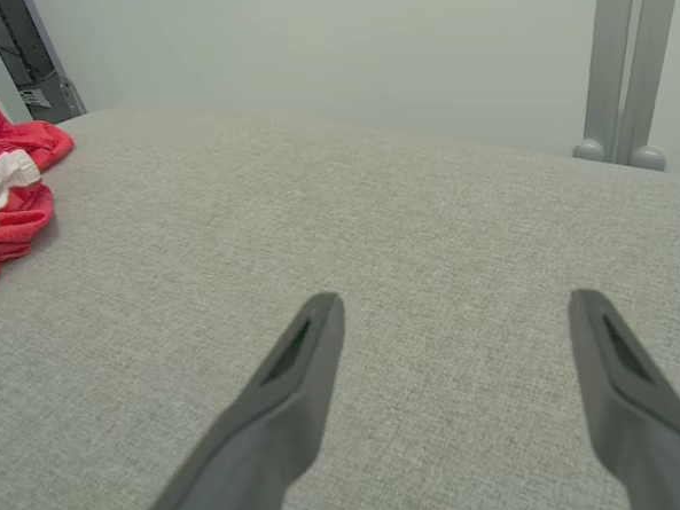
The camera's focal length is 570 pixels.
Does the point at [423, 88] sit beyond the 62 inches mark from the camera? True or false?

False.

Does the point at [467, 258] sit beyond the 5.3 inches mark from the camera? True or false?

True.

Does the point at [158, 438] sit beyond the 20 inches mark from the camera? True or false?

False.

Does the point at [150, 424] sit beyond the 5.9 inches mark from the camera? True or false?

True.

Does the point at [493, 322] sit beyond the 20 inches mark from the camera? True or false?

False.

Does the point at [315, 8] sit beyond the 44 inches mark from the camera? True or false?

False.

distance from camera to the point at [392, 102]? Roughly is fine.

Roughly 31 inches.

